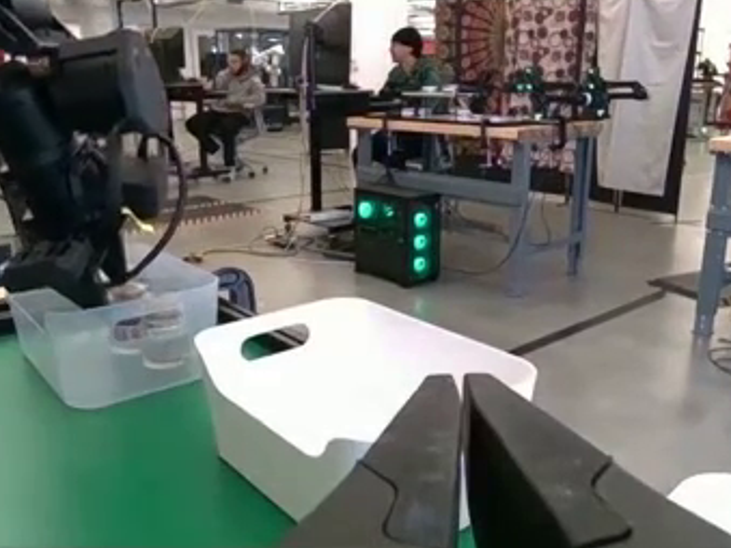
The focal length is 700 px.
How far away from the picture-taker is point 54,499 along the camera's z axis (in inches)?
16.52

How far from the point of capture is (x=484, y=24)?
380.0 cm

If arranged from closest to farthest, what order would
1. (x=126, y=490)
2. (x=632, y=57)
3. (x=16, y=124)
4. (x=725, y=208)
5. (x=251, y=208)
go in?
1. (x=126, y=490)
2. (x=16, y=124)
3. (x=725, y=208)
4. (x=632, y=57)
5. (x=251, y=208)

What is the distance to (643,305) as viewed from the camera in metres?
3.39

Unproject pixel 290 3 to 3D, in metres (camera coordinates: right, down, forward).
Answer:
(-0.540, -1.947, 5.115)

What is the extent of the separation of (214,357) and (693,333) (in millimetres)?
2981

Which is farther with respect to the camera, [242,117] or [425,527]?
[242,117]

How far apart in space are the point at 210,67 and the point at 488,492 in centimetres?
533.9

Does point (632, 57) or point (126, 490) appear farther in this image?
point (632, 57)

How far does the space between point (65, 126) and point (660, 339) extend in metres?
2.88

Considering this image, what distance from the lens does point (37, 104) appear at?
51.5 cm

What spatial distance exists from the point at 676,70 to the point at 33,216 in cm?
424.3

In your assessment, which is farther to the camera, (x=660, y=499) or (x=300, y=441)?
(x=300, y=441)

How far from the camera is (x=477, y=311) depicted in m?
3.26

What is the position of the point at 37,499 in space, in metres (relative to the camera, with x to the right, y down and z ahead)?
(-0.195, 0.135, 0.417)

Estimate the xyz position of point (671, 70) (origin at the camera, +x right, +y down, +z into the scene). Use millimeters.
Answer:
(1795, -1192, 4090)

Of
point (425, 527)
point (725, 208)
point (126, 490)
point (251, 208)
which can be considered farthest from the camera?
point (251, 208)

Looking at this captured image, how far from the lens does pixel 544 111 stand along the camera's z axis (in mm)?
3405

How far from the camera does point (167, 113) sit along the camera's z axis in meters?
0.56

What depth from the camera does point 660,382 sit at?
253.8cm

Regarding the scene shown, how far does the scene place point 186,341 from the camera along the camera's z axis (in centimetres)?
59.4

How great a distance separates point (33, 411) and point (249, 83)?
4.77 meters

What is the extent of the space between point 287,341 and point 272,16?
500.4 centimetres
